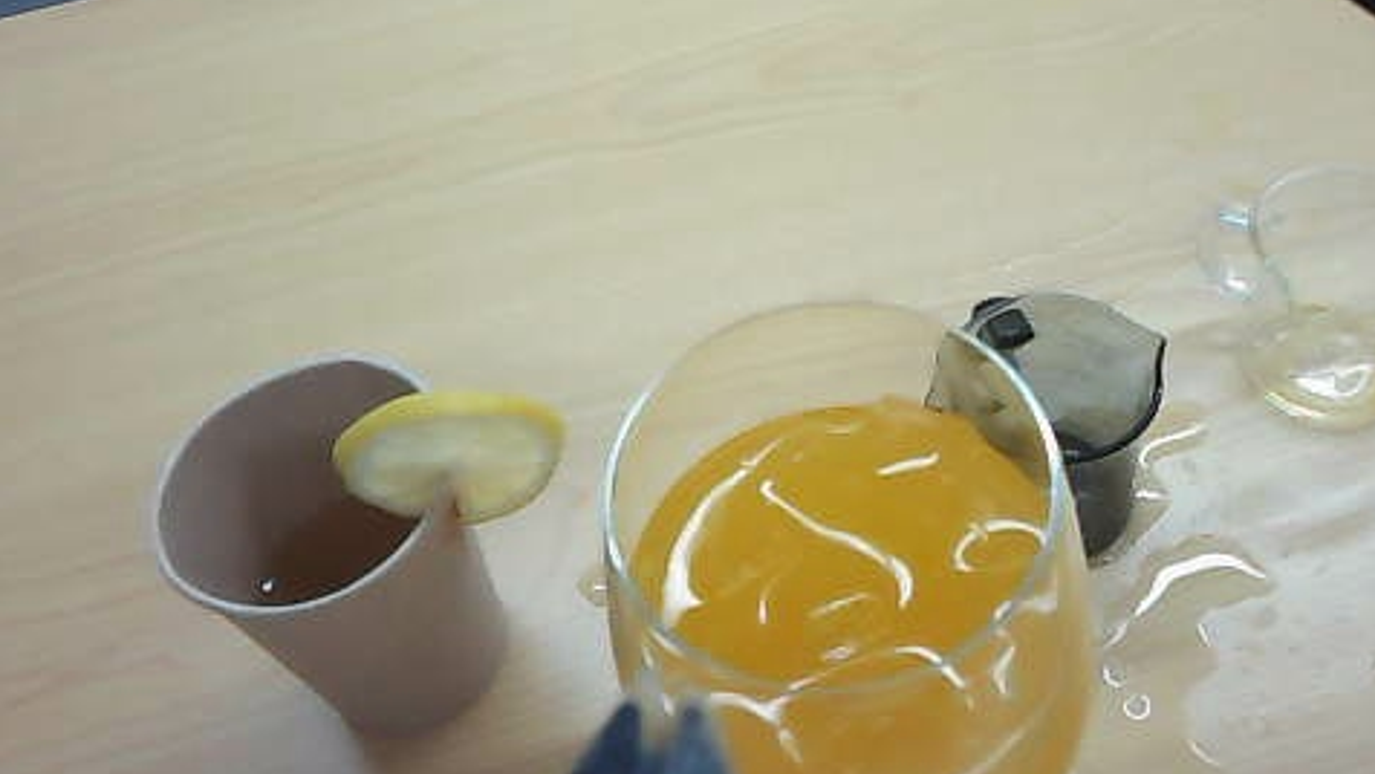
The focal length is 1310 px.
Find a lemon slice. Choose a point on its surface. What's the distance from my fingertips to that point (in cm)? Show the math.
Where the fingertips would meet: pixel (653, 760), depth ≈ 9.5 cm
Lemon slice: pixel (446, 451), depth ≈ 31.5 cm
Ahead = object depth - fingertip depth = 31.5 - 9.5 = 22.0 cm
Right of the fingertips ≈ -7.1 cm
Down from the fingertips ≈ 1.4 cm
Total distance = √(ahead² + right² + down²) = √(22.0² + (-7.1)² + 1.4²) = 23.2 cm
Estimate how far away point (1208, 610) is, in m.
0.37
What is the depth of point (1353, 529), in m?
0.39
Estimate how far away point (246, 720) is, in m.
0.39
